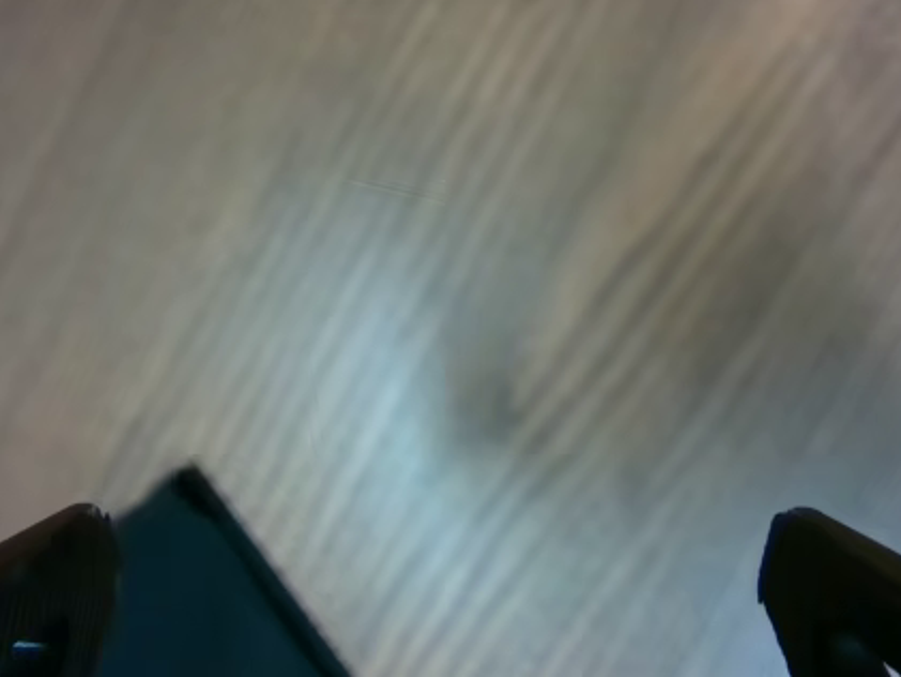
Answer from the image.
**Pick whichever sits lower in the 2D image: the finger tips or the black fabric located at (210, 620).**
the black fabric located at (210, 620)

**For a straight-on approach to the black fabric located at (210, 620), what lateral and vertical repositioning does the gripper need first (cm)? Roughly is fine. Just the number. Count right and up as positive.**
[-9, -15]

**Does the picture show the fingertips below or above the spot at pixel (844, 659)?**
above

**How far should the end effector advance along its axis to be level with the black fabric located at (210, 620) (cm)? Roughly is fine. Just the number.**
11

